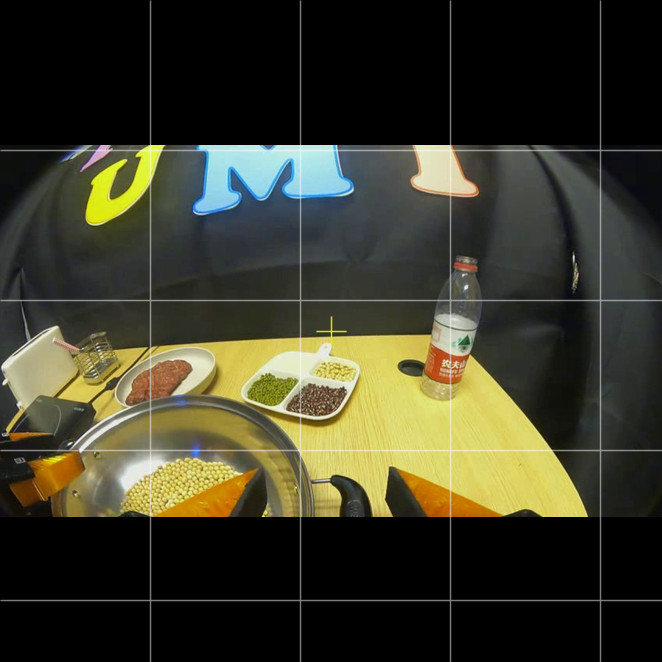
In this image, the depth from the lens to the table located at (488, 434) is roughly 26 centimetres.
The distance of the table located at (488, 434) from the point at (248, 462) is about 30 centimetres.
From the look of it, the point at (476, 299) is 29 centimetres from the camera.
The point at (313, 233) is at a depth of 50 centimetres.
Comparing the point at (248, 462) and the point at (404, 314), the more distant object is the point at (404, 314).
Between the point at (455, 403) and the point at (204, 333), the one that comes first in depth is the point at (455, 403).
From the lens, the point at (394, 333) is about 59 centimetres away.
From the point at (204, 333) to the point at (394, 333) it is 47 centimetres.
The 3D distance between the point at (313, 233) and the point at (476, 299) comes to 36 centimetres.
